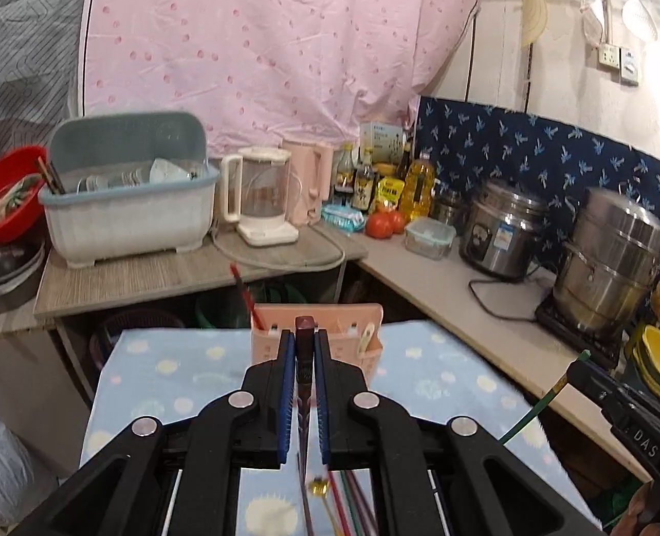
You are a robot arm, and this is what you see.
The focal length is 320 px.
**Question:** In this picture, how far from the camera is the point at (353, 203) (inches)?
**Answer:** 45.1 in.

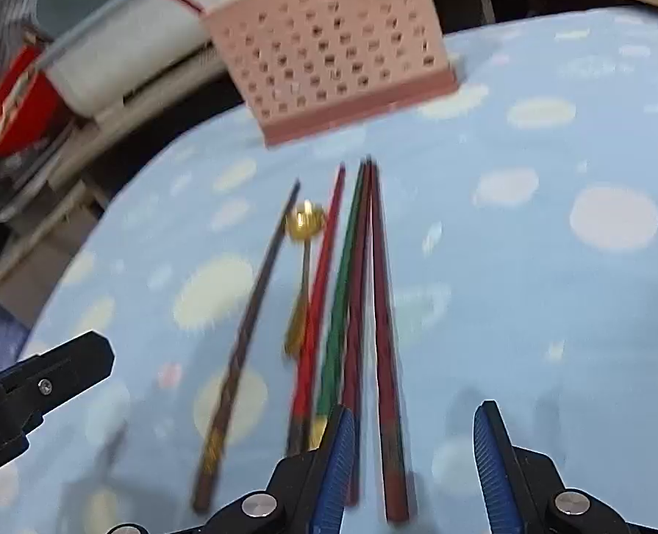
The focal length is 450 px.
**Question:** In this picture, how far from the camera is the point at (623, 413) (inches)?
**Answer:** 5.1 in.

